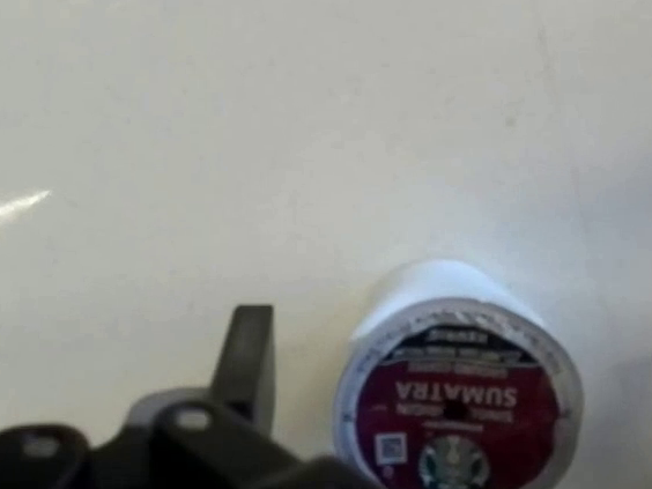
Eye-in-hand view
Input: How far back from the lens is pixel x=58, y=291, in cm? No need to be exact.
Output: 21 cm
Input: In this picture, how far from the camera is pixel x=357, y=257, in cm? No need to be exact.
Output: 20 cm
Input: Could you estimate how far pixel x=284, y=98 is from the camera, in cm? No need to be exact.
Output: 19 cm
